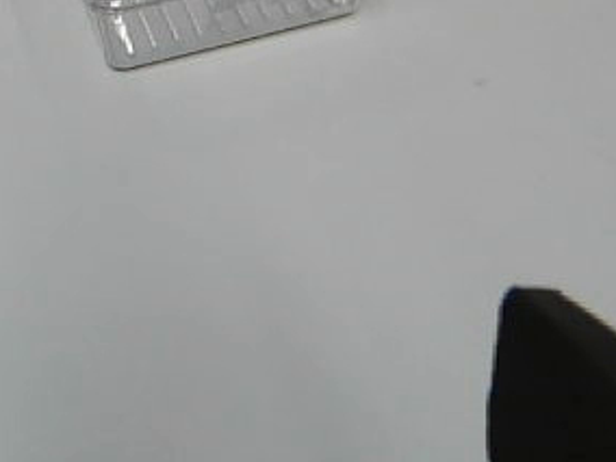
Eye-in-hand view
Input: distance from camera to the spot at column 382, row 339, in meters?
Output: Somewhere near 0.403 m.
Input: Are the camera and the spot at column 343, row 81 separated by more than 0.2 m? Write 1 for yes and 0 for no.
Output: 1
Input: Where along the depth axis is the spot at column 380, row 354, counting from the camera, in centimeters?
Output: The spot at column 380, row 354 sits about 40.0 cm away.
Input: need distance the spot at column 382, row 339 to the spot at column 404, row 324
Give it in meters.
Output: 0.011 m or so.
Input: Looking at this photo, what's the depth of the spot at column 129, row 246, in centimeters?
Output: 41.4 cm.
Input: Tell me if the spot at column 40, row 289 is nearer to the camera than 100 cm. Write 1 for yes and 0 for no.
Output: 1
